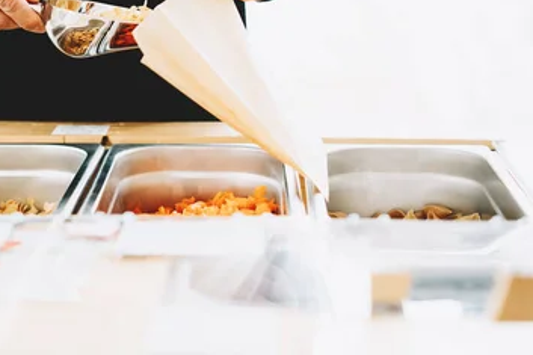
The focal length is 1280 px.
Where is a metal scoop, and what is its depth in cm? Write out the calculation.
Pixel: (85, 26)
Edge pixels: (35, 9), (138, 46)
Size in the image = sqrt((138 - 35)^2 + (46 - 9)^2) = 109 px
Physical size ≈ 11.1 cm
Distance = focal length * physical size / size in the image = 1280 * 11.1 / 109 = 130.3 cm
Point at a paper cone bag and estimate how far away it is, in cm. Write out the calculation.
Pixel: (224, 70)
Edge pixels: (163, 3), (326, 197)
Size in the image = sqrt((326 - 163)^2 + (197 - 3)^2) = 253 px
Physical size ≈ 24.7 cm
Distance = focal length * physical size / size in the image = 1280 * 24.7 / 253 = 125.0 cm
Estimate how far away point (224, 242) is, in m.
1.065
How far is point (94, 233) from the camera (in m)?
1.072
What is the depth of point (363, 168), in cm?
146.4
